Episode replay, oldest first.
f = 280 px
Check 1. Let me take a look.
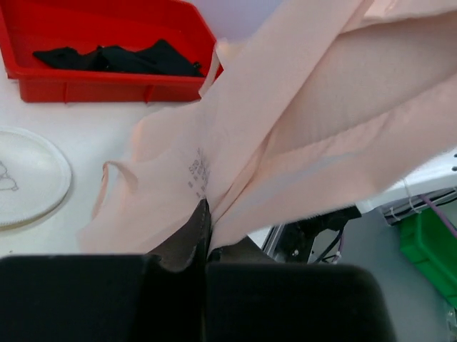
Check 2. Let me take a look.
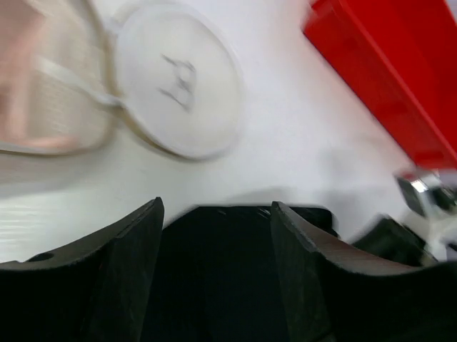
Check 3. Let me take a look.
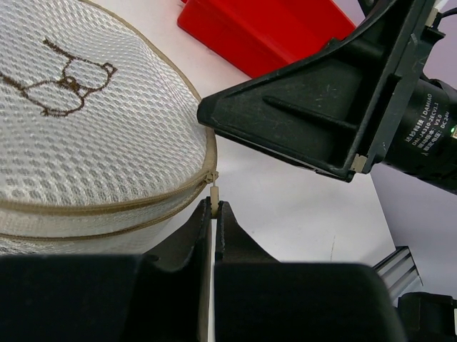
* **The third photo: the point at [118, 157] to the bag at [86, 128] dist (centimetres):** 1.8
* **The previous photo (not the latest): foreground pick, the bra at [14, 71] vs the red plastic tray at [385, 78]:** bra
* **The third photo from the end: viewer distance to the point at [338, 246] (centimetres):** 60.7
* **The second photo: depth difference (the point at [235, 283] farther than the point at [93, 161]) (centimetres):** 6.5
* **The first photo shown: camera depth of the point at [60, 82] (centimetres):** 42.2
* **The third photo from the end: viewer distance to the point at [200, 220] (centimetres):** 11.1
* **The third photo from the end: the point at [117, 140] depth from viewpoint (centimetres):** 48.5
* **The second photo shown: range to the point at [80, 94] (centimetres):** 19.5
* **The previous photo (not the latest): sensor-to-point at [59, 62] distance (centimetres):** 18.3
